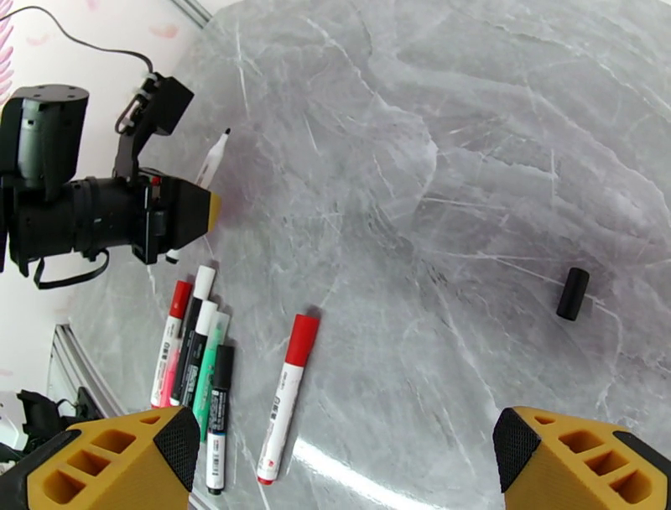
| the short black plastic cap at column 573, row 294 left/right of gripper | right |
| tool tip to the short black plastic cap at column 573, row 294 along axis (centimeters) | 9.5 |
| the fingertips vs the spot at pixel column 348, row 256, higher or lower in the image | lower |
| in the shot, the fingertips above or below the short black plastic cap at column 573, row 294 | below |
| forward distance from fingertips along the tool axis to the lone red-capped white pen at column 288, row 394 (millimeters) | 115 |
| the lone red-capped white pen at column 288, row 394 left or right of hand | left |
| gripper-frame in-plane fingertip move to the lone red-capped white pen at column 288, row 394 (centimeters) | 4.4 to the left and 11.9 down |
